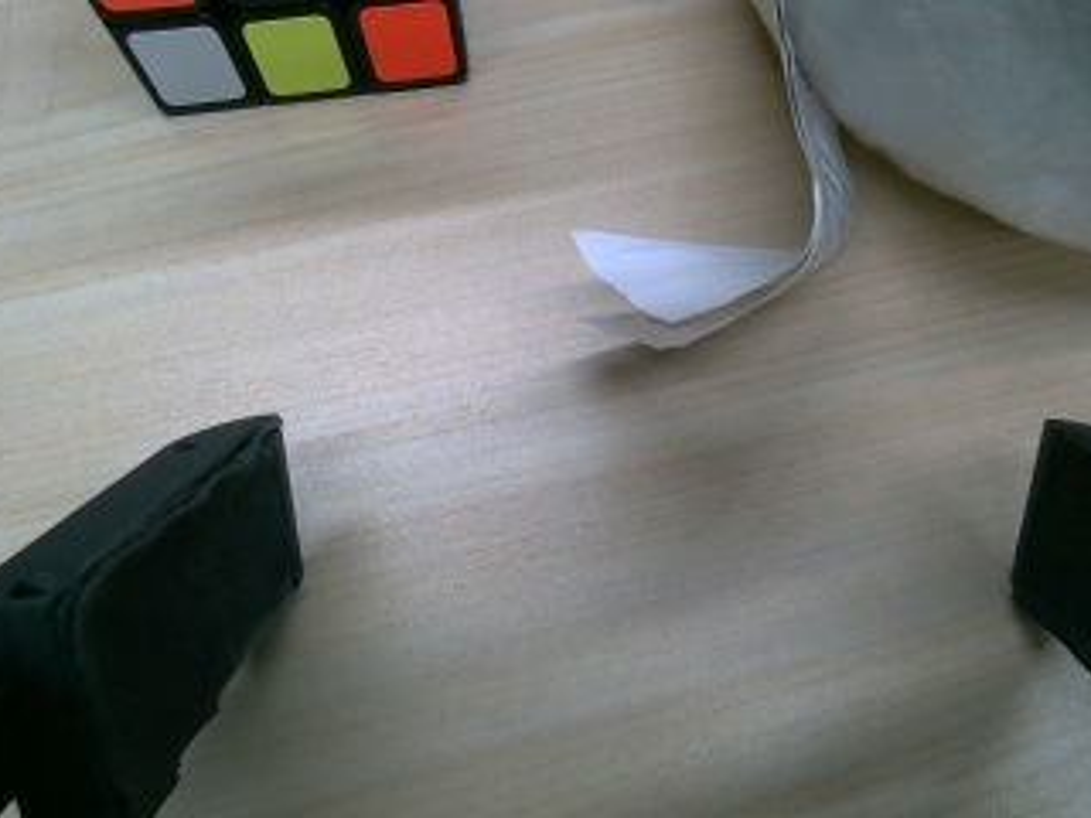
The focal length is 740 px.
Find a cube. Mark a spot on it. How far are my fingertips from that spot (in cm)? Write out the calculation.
Where the fingertips would meet: at (652, 458), depth ~ 11.4 cm
Cube: at (288, 46), depth ~ 12.3 cm
Ahead = object depth - fingertip depth = 12.3 - 11.4 = 0.9 cm
Right of the fingertips ~ -6.0 cm
Down from the fingertips ~ -6.8 cm
Distance = sqrt(ahead**2 + right**2 + down**2) = sqrt(0.9**2 + (-6.0)**2 + (-6.8)**2) = 9.1 cm
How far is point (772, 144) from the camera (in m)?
0.130
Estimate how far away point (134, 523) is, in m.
0.061
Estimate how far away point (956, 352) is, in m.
0.112
